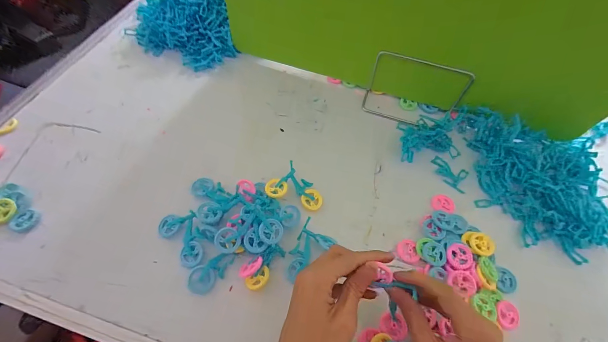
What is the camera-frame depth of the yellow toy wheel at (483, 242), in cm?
35.4
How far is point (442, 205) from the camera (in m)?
0.392
